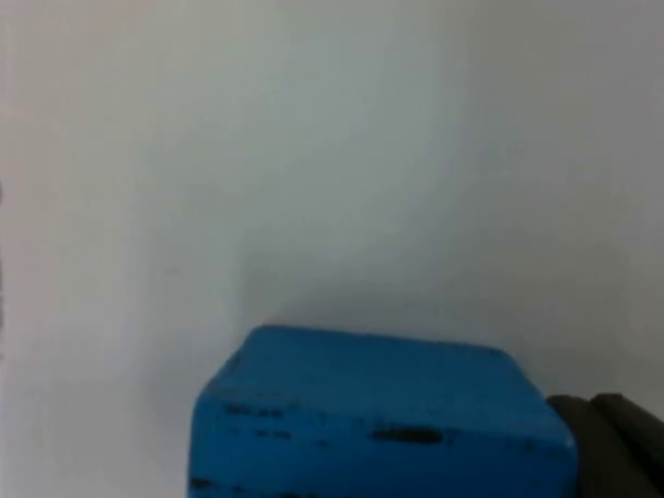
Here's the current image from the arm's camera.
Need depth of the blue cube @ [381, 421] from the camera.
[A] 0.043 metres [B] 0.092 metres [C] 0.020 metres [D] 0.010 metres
B
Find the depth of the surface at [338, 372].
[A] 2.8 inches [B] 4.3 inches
B
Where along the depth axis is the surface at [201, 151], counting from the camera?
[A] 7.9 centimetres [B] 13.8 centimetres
B
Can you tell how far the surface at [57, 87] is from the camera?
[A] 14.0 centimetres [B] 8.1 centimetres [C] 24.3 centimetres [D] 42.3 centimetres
A
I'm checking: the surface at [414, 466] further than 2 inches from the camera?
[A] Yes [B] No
A
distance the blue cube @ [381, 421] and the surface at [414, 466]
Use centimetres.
0.7 centimetres
